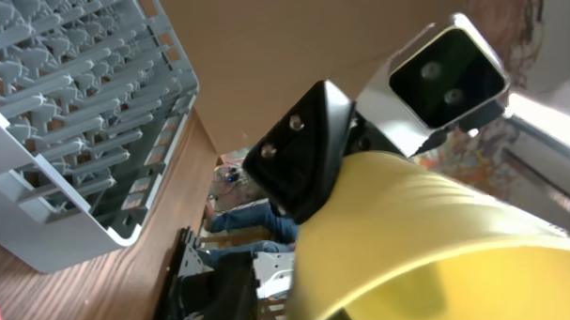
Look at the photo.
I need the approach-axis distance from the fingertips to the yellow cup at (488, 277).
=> 0.4 inches
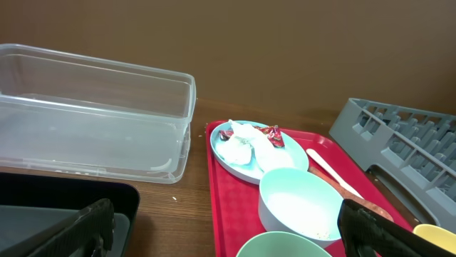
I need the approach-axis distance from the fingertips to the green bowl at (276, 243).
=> 3.7 inches
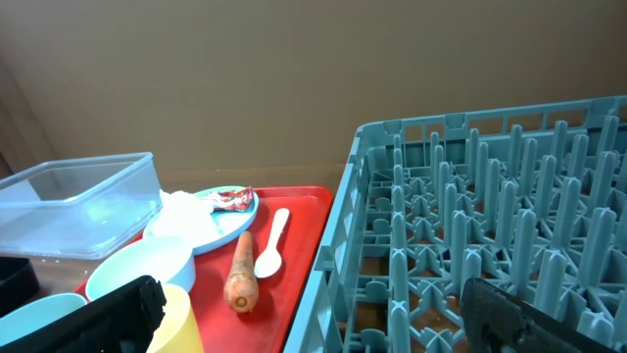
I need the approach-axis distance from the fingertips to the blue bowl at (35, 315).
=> 7.0 inches
